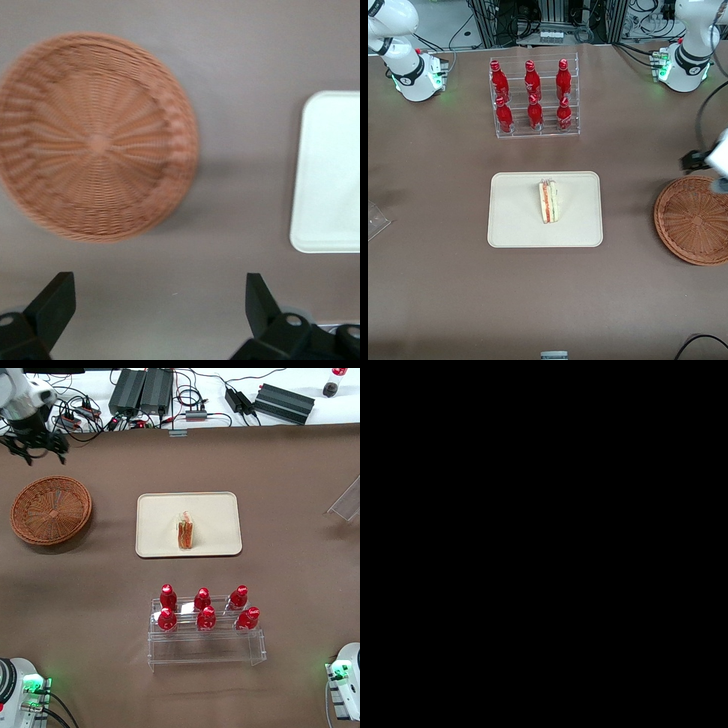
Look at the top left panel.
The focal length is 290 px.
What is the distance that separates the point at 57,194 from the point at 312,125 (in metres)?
0.416

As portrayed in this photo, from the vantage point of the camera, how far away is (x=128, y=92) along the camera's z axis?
43.2 cm

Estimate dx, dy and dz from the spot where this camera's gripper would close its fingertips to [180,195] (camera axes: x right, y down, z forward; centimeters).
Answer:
(1.1, -3.2, 26.9)

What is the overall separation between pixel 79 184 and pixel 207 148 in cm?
21.2

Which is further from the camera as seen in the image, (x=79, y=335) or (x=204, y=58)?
(x=79, y=335)

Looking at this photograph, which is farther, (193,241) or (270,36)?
(193,241)

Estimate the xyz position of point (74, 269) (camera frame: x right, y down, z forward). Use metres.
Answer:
(-0.189, 0.159, 0.518)

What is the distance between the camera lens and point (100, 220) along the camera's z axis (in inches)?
18.20

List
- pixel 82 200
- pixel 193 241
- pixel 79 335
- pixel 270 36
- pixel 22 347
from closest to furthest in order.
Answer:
pixel 22 347 < pixel 270 36 < pixel 82 200 < pixel 193 241 < pixel 79 335

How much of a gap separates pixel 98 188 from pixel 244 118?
0.837 ft

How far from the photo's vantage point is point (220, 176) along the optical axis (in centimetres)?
47.5

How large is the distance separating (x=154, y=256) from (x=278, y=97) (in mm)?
333

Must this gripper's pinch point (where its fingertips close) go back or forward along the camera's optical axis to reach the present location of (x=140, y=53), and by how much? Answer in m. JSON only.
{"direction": "forward", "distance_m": 0.218}

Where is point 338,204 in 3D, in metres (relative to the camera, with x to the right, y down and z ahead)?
(0.267, 0.041, 0.484)

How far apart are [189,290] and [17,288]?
313mm

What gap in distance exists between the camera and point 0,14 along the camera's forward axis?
1.379ft

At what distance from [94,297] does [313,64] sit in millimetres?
537

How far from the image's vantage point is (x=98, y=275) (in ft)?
1.708

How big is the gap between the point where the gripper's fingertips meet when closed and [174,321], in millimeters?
435

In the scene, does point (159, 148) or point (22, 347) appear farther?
point (159, 148)

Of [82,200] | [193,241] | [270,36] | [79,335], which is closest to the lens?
[270,36]

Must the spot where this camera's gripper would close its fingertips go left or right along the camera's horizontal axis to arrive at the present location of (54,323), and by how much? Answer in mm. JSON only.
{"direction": "left", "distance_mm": 45}

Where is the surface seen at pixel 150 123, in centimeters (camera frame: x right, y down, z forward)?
(-4.5, -8.5, 44.4)

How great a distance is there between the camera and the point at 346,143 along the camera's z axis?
0.459 meters

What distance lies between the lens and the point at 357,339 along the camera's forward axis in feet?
0.295

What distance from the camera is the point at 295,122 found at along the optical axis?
453 mm

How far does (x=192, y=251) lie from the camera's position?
50.8cm
